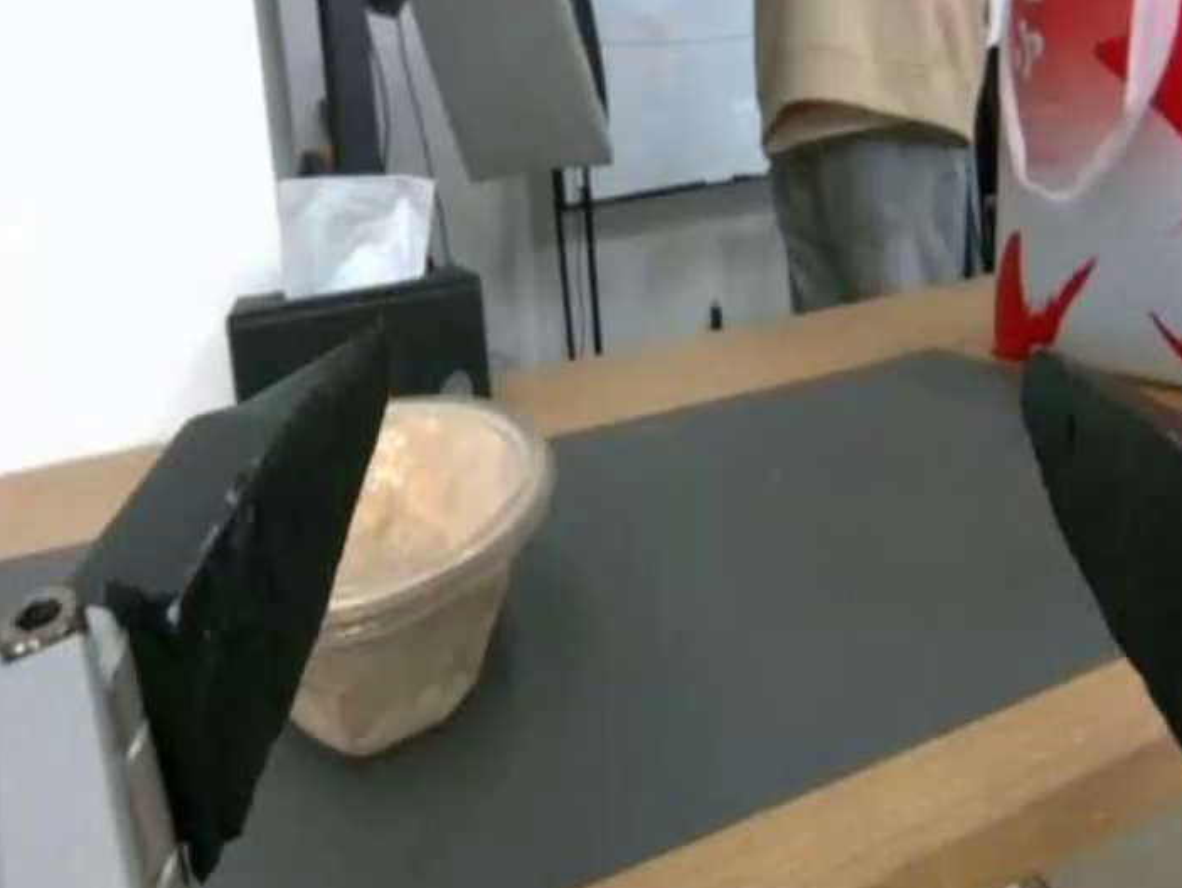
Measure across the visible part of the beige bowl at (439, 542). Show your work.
True span ≈ 15.3 cm
Edge pixels: (373, 751), (484, 403)
Apparent span = √((484 - 373)² + (751 - 403)²) = 365 px
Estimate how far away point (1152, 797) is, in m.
0.291
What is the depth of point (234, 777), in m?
0.087
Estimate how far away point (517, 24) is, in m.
1.930
